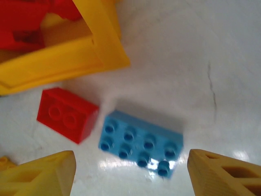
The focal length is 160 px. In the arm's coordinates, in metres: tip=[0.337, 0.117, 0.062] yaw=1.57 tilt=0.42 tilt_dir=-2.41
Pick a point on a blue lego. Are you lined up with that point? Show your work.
Blue lego: at (140, 143)
Going straight down, the gripper lands at: (142, 139)
Offset right in the picture ≈ -0.002 m
Offset up in the picture ≈ -0.004 m
Picture right, in the arm's axes = (cos(yaw), sin(yaw)) = (cos(1.57), sin(1.57)) = (0.001, 1.000)
Picture up, in the arm's axes = (-sin(yaw), cos(yaw)) = (-1.000, 0.001)
Move = offset right · picture right + offset up · picture up = -0.002 · (0.001, 1.000) + (-0.004) · (-1.000, 0.001) = (0.004, -0.002) m
Target = tip + move = (0.337, 0.117) + (0.004, -0.002) = (0.341, 0.115) m
Length of the move = √(0.004² + (-0.002)²) = 0.004 m
Lined up (within 0.02 m)? 0.004 < 0.02, so yes
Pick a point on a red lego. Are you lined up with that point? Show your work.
Red lego: at (67, 114)
Going straight down, the gripper lands at: (142, 139)
Offset right in the picture ≈ -0.065 m
Offset up in the picture ≈ 0.015 m
Picture right, in the arm's axes = (cos(yaw), sin(yaw)) = (cos(1.57), sin(1.57)) = (0.001, 1.000)
Picture up, in the arm's axes = (-sin(yaw), cos(yaw)) = (-1.000, 0.001)
Move = offset right · picture right + offset up · picture up = -0.065 · (0.001, 1.000) + 0.015 · (-1.000, 0.001) = (-0.015, -0.065) m
Target = tip + move = (0.337, 0.117) + (-0.015, -0.065) = (0.322, 0.052) m
Length of the move = √((-0.015)² + (-0.065)²) = 0.067 m
Lined up (within 0.02 m)? 0.067 ≥ 0.02, so no
